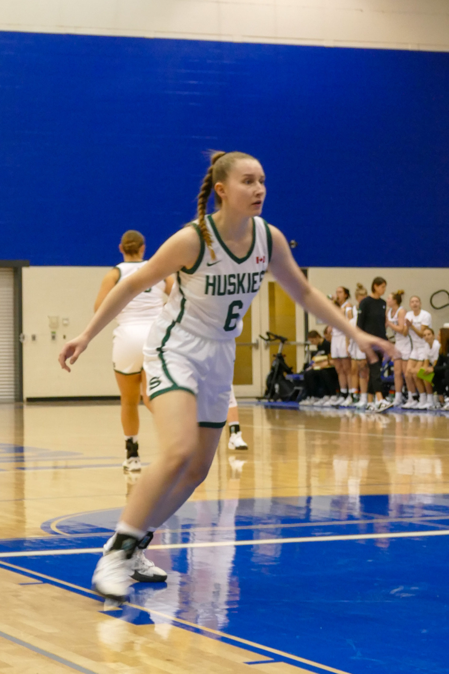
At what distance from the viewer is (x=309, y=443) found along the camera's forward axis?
991 centimetres

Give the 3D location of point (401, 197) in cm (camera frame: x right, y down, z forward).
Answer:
(376, -296, 2119)

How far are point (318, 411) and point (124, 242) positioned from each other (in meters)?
8.41

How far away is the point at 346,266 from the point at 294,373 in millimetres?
2555

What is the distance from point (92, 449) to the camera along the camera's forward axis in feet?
31.6

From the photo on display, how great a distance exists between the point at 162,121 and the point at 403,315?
717 centimetres

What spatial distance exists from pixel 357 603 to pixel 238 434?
19.3ft

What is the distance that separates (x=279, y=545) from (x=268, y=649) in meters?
1.72

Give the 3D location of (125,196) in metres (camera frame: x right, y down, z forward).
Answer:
(-1.93, -2.75, 19.55)

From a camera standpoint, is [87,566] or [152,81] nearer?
[87,566]

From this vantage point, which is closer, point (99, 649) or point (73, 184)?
point (99, 649)

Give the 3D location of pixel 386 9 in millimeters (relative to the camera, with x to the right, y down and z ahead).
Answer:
(3433, -6941, 21203)

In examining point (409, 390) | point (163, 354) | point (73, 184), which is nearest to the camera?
point (163, 354)

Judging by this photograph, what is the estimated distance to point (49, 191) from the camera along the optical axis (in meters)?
19.1

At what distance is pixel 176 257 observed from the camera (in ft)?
11.6

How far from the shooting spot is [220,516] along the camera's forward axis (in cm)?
539

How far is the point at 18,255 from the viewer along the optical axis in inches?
744

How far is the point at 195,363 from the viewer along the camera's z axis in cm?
358

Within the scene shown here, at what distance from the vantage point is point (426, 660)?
8.84 ft

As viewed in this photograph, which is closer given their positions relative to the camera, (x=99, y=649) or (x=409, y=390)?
(x=99, y=649)

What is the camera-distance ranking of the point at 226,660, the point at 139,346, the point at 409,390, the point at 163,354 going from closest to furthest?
1. the point at 226,660
2. the point at 163,354
3. the point at 139,346
4. the point at 409,390

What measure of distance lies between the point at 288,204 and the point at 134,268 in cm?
1361

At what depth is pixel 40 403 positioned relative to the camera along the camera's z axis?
63.0 feet
